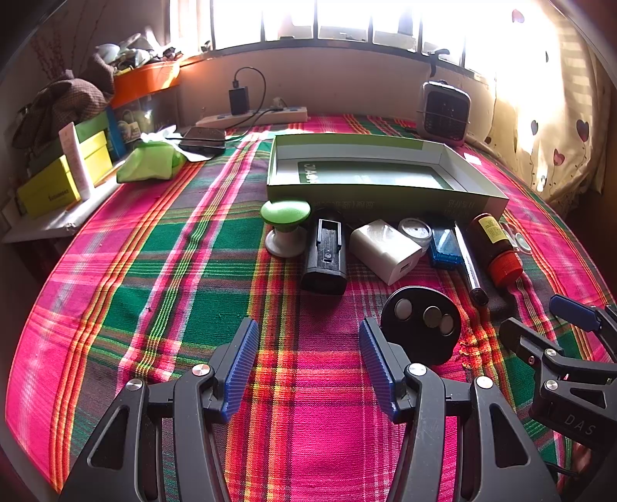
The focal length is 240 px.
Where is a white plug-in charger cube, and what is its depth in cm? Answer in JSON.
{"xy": [378, 245], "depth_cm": 14.6}
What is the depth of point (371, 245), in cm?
14.8
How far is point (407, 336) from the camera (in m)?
0.108
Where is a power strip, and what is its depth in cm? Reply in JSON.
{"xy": [292, 114], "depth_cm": 44.4}
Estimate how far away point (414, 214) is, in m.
0.190
